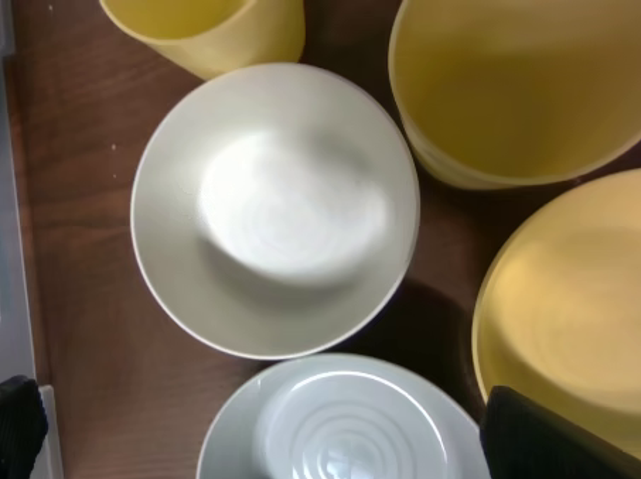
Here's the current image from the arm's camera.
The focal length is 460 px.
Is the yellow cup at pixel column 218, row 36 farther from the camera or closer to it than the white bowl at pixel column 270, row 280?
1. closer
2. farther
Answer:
1
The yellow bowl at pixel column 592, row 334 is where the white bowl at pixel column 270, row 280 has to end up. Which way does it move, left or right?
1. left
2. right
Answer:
2
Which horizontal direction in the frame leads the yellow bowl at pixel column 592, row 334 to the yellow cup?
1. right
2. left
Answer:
2
